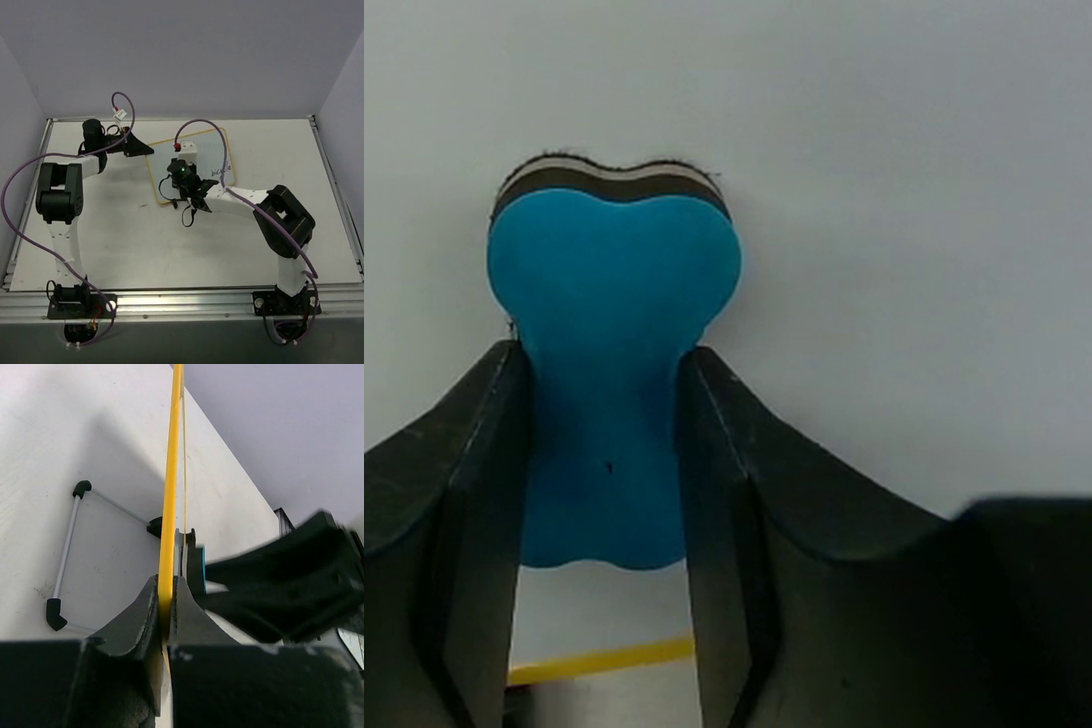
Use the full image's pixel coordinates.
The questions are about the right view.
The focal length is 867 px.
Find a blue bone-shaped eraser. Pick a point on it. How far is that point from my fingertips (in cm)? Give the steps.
Where the fingertips would meet: at (587, 351), depth ~ 14.9 cm
Blue bone-shaped eraser: at (614, 270), depth ~ 13.0 cm
Forward = object depth - fingertip depth = 13.0 - 14.9 = -1.9 cm
Right of the fingertips ~ 0.4 cm
Down from the fingertips ~ -1.5 cm
Total distance = sqrt(forward**2 + right**2 + down**2) = sqrt((-1.9)**2 + 0.4**2 + (-1.5)**2) = 2.5 cm
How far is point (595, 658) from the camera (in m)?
0.208
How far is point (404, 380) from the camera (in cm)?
23.4
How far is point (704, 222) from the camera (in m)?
0.129
